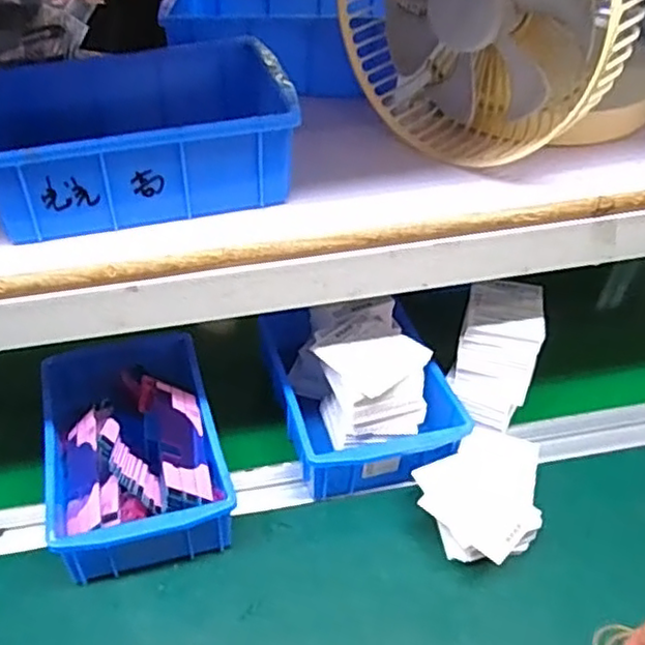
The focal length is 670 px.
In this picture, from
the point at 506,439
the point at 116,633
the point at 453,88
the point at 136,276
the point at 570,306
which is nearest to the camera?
the point at 136,276

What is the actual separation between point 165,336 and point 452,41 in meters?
0.33

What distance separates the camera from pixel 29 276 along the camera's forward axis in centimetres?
38.7

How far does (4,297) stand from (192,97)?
0.674ft

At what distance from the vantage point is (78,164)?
0.38 meters

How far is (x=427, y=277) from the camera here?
46.7cm

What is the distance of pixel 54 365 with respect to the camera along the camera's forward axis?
54.8 centimetres

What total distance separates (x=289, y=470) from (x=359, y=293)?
189mm

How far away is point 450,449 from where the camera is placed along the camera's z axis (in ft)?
1.77

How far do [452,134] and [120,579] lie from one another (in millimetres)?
404

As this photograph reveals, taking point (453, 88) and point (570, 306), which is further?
point (570, 306)

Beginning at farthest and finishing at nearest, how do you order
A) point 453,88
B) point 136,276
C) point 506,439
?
point 506,439 → point 453,88 → point 136,276

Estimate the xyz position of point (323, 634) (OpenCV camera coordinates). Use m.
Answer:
(0.000, 0.217, 0.461)

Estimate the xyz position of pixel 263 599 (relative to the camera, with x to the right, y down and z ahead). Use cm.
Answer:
(-4.3, 20.1, 47.5)

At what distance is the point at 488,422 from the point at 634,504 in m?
0.13

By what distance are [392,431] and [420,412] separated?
1.00 inches

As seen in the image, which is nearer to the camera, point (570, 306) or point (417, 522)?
point (417, 522)

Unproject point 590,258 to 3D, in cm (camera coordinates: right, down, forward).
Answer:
(18.0, -4.2, 48.8)

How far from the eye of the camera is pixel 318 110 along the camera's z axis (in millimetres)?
519

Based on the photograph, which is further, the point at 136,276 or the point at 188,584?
the point at 188,584

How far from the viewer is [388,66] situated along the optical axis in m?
0.51

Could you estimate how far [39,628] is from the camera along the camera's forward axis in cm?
45.0

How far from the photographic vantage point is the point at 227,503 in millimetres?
462
